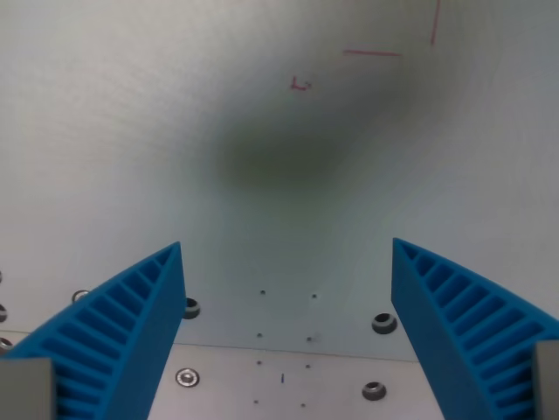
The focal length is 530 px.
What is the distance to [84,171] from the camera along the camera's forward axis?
1.091ft

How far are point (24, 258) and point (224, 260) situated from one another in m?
0.133

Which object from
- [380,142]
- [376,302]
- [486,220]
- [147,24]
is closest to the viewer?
[147,24]

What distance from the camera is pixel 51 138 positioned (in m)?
0.324

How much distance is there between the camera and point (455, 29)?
0.300 m

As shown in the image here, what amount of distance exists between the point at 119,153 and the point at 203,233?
7.3cm

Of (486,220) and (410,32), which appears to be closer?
(410,32)

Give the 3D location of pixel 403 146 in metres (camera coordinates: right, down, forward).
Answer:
(0.075, -0.046, 0.327)

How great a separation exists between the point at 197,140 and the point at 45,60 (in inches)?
3.75

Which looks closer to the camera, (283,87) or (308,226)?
(283,87)

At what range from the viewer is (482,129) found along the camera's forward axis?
12.72 inches

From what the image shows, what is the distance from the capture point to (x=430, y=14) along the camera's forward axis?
29.7cm

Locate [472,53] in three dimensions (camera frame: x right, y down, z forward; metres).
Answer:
(0.110, -0.096, 0.305)

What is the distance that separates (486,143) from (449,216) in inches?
2.03

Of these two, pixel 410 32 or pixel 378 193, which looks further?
pixel 378 193

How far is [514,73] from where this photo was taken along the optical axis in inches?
12.21

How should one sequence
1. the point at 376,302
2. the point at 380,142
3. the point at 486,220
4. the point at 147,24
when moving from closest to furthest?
1. the point at 147,24
2. the point at 380,142
3. the point at 486,220
4. the point at 376,302

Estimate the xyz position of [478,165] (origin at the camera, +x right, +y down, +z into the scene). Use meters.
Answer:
(0.123, -0.035, 0.333)

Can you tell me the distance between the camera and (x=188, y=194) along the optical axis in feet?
1.114

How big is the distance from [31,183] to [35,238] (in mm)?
39

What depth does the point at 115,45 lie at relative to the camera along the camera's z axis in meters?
0.302

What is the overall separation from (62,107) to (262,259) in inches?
6.11

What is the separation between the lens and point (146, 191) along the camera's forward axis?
0.338m
